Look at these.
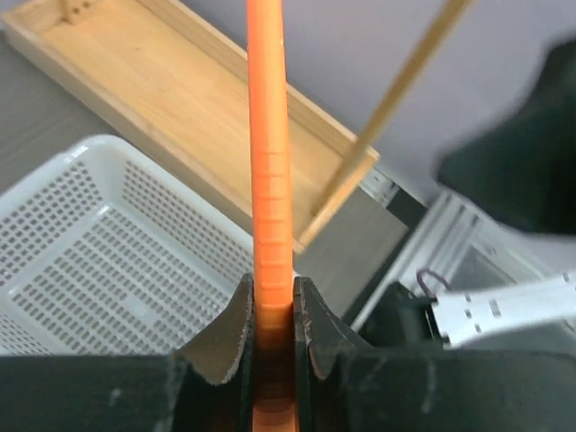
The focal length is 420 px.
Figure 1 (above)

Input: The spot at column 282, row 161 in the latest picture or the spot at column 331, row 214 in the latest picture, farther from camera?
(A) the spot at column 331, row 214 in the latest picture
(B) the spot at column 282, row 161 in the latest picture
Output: A
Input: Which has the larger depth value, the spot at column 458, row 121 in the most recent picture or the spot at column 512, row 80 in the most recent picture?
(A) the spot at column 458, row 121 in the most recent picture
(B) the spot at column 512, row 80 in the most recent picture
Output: A
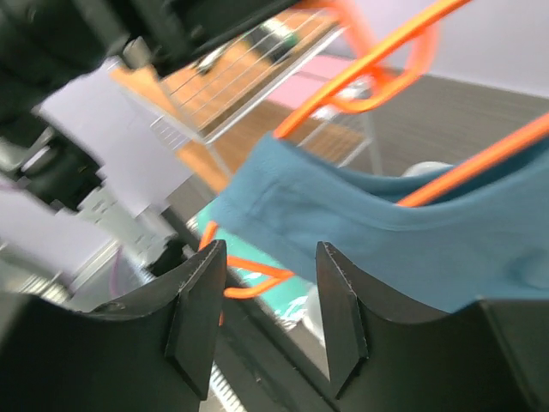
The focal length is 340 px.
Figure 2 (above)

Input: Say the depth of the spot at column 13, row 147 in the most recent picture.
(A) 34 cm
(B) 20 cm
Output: A
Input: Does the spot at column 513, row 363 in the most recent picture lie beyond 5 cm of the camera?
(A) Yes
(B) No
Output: B
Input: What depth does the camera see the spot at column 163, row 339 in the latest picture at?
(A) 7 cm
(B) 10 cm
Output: A
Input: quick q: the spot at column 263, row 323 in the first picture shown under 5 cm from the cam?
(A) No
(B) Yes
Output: A
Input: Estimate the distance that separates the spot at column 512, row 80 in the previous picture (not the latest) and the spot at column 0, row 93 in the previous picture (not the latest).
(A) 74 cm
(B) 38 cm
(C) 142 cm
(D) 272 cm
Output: A
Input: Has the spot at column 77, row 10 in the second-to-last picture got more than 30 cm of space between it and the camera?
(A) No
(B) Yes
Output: B
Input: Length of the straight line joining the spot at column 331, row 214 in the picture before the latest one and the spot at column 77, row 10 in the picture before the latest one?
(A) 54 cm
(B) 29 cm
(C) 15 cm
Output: A
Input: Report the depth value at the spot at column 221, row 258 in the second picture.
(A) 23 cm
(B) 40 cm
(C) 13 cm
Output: C
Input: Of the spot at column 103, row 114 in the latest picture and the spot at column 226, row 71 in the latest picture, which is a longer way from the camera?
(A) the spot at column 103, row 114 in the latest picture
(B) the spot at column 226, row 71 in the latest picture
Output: A
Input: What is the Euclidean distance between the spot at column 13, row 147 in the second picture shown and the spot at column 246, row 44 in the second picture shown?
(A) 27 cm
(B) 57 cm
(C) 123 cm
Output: A
